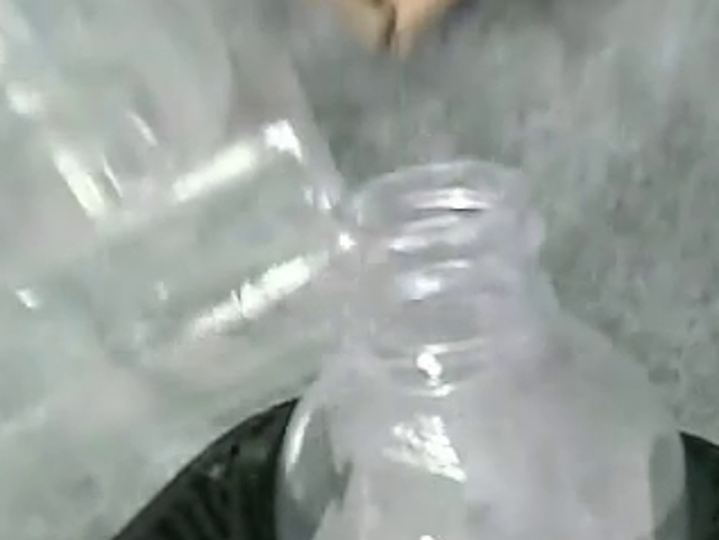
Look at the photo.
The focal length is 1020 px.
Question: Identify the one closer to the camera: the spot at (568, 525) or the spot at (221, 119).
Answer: spot at (568, 525)

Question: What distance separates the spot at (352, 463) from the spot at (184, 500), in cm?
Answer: 1.9

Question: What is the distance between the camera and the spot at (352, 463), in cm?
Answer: 11.8

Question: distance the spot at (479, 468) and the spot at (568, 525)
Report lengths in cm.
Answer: 1.2

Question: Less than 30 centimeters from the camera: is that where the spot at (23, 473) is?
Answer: yes

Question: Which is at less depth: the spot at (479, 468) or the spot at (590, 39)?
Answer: spot at (479, 468)

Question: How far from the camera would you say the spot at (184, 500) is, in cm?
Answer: 11.3

